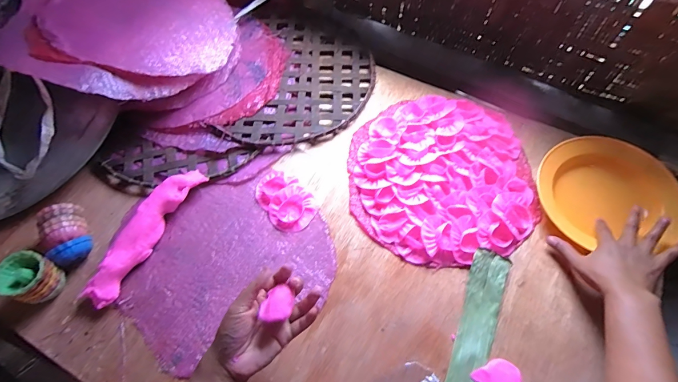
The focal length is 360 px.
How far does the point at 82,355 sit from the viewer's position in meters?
0.511

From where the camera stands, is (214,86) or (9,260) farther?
(214,86)

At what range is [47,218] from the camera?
55.1 cm

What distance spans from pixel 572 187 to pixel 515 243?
0.153m

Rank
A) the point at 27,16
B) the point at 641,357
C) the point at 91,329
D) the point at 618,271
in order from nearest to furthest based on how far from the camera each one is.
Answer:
1. the point at 641,357
2. the point at 618,271
3. the point at 91,329
4. the point at 27,16

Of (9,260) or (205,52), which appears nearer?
(9,260)

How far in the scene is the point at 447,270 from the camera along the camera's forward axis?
574 millimetres

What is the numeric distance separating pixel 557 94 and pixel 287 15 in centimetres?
63.2

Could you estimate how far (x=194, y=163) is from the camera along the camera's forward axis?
0.654 metres

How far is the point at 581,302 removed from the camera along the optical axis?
1.780ft

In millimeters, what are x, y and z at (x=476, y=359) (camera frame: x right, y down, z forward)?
(196, 241, 511)

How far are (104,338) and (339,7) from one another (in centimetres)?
85.5

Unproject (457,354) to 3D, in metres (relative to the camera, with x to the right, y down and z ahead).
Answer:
(0.170, 0.235, 0.515)

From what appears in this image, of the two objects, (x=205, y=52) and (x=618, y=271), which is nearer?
(x=618, y=271)

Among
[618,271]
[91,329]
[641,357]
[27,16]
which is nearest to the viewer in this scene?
[641,357]

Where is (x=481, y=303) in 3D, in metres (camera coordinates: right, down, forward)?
(0.218, 0.172, 0.547)

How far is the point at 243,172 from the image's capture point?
646 mm

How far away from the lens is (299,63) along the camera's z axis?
0.763m

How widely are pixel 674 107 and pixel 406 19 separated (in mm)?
567

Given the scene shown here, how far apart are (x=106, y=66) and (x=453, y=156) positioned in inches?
23.56

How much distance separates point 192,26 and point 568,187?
2.450 ft

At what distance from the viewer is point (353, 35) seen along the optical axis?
2.645 feet

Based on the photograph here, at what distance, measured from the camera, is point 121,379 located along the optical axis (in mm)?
498
